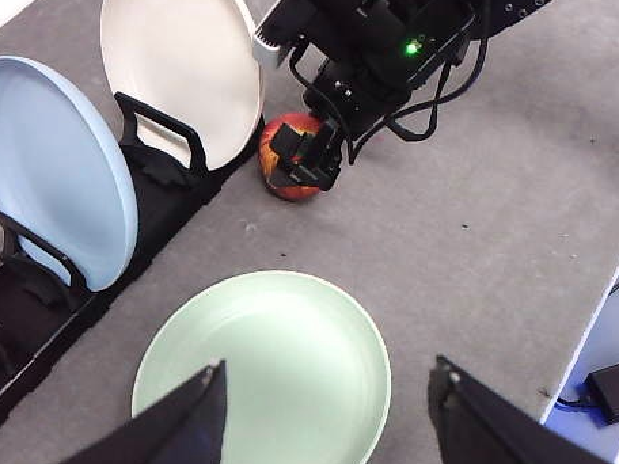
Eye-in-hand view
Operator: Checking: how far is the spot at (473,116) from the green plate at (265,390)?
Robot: 13.4 in
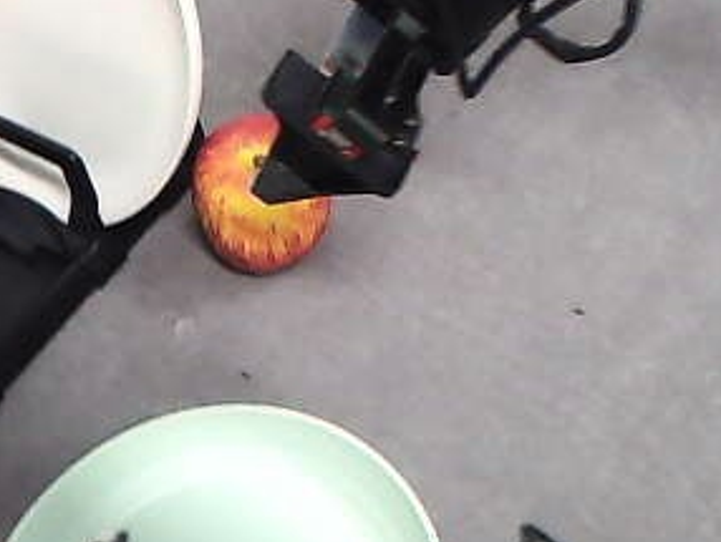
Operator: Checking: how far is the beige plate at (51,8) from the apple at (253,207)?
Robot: 6.2 in
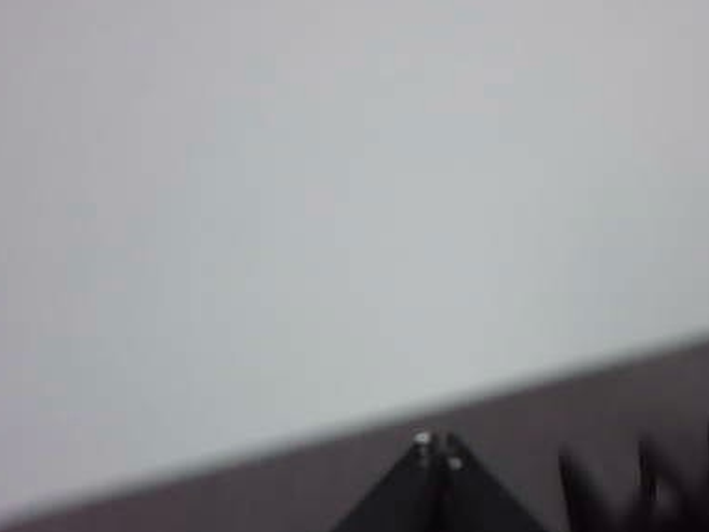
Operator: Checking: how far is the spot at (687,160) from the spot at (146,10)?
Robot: 20.3 in
